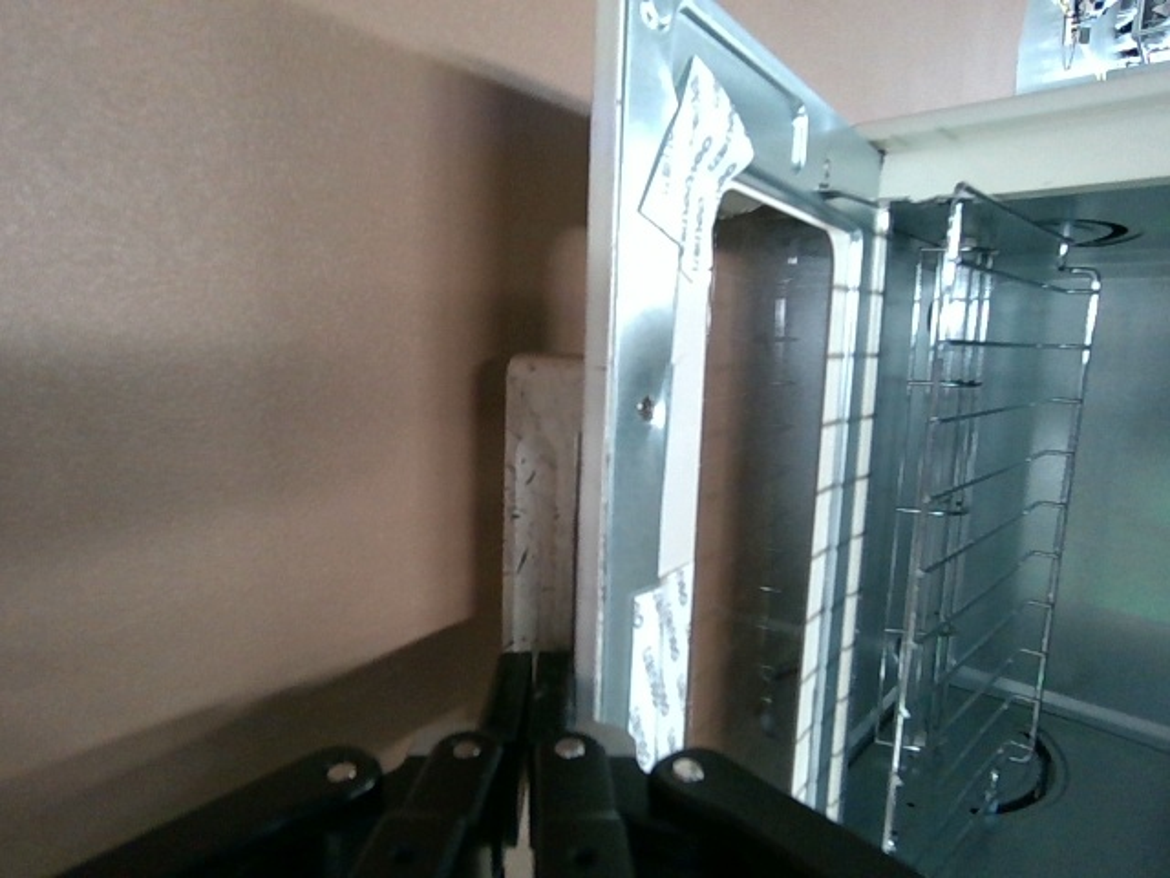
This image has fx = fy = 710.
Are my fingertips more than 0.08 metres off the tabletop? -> No.
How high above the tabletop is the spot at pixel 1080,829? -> 0.12 metres.
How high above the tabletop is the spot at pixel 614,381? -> 0.06 metres.
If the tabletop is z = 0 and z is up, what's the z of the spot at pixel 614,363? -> 0.06 metres.
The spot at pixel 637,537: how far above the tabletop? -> 0.06 metres.
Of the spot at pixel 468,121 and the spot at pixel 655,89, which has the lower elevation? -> The spot at pixel 468,121.
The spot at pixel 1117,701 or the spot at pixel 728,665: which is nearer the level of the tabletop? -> The spot at pixel 728,665.
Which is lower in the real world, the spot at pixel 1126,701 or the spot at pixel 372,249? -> The spot at pixel 372,249.
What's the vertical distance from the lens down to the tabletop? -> 0.14 metres.
